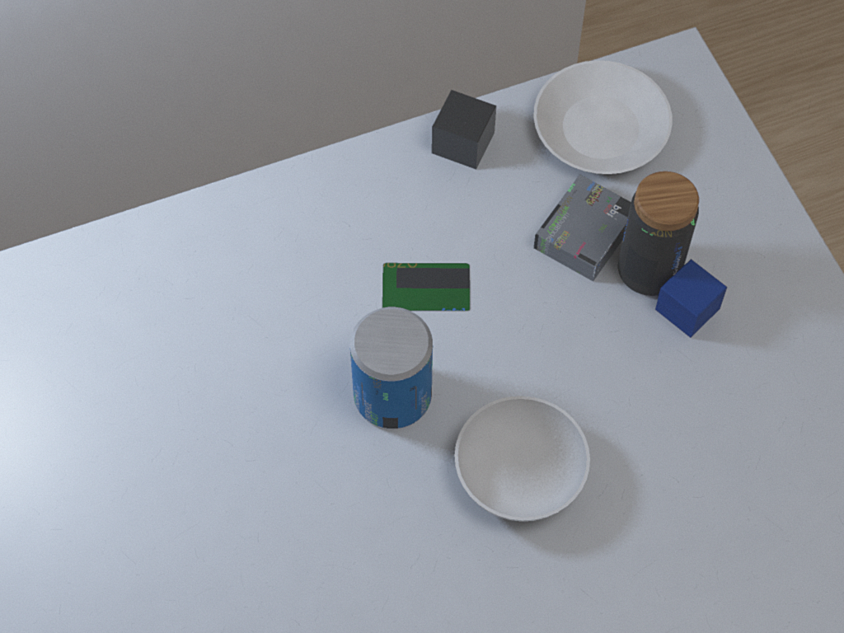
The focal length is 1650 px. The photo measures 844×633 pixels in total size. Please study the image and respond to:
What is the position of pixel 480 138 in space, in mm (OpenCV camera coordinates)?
(59, -178, 1646)

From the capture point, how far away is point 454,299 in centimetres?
160.7

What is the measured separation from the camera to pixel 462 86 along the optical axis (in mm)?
2163

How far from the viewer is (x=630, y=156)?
5.509 feet

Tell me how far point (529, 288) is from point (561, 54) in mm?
662

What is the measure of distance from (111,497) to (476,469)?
33.6cm

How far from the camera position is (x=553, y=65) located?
220.2 cm

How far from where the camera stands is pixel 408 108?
215.7 centimetres

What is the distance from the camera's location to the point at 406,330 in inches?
57.75

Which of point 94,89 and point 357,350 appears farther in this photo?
point 94,89

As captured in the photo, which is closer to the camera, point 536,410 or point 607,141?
point 536,410

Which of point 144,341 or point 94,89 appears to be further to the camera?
point 94,89

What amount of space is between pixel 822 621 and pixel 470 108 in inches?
23.77

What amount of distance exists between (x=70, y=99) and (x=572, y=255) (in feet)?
2.114

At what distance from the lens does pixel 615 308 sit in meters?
1.604

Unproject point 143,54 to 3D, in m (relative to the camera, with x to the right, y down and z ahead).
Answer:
(-0.316, -0.297, 1.865)

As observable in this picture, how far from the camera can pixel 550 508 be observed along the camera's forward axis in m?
1.485
